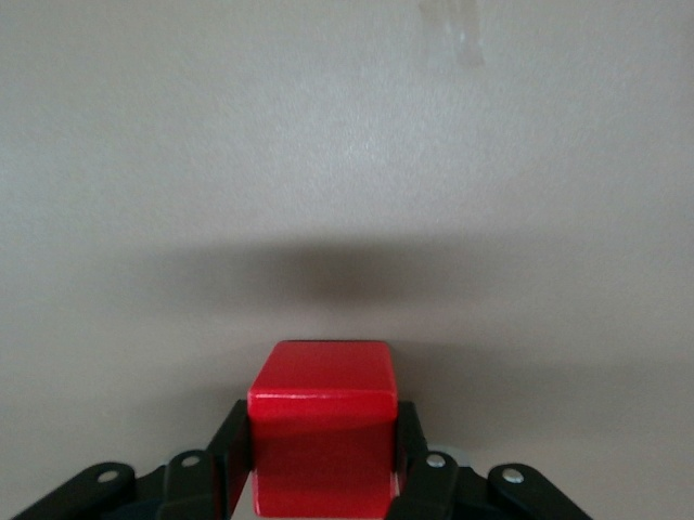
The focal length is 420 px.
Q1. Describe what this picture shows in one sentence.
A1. A shiny red block sits between the black fingers of a gripper at the bottom of the view, with a plain greyish surface and soft shadows beyond it.

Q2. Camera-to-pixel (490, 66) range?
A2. ~16.3 cm

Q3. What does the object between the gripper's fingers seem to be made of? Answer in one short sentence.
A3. It looks like smooth, shiny plastic or a painted material.

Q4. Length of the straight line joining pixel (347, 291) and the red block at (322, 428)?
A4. ~5.8 cm

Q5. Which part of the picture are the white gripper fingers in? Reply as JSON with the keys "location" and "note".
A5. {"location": "bottom", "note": "The gripper fingers are black, not white."}

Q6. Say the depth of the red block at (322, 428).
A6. ~14.1 cm

